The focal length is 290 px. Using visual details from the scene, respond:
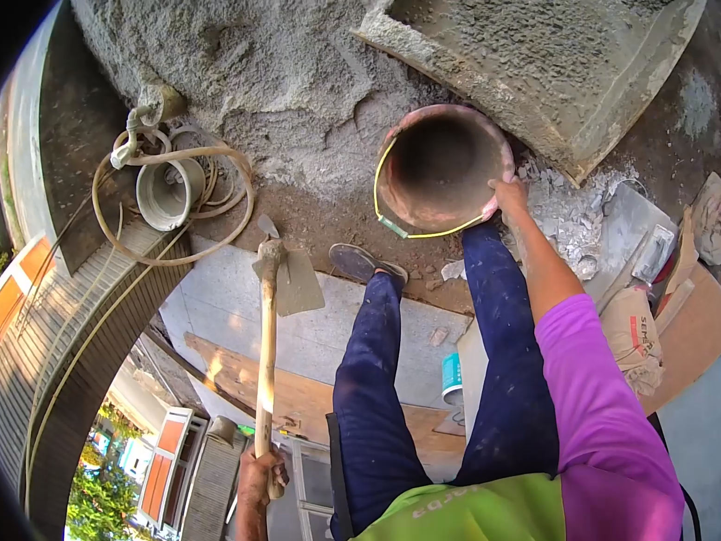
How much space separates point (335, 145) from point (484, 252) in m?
0.489

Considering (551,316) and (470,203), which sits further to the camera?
(470,203)

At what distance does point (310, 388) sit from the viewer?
161.0 cm

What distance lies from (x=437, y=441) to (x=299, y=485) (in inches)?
49.81

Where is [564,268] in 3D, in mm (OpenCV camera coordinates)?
(308, -6, 353)

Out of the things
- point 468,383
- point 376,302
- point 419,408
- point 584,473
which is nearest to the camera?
point 584,473

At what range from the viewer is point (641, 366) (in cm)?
46.4

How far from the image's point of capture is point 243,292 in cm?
119.3

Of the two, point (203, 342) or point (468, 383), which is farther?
point (203, 342)

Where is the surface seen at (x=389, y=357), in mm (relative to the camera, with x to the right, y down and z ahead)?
(67, 207, 659)

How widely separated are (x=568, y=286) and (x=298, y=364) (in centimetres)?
138.9

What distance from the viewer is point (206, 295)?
1270mm

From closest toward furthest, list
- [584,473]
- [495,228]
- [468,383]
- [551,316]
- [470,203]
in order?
1. [584,473]
2. [551,316]
3. [470,203]
4. [495,228]
5. [468,383]

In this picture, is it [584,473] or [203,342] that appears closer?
[584,473]

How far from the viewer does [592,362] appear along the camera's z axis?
0.703 ft

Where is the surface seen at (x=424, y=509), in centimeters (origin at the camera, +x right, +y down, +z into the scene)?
(5.5, 24.0, 20.6)

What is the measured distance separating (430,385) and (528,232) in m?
1.141

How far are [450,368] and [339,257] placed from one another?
68.7cm

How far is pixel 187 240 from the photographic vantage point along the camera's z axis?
41.60 inches

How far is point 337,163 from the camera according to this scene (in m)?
0.780

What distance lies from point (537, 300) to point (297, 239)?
0.773 metres

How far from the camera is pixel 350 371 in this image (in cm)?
59.6

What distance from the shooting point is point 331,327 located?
3.991 ft
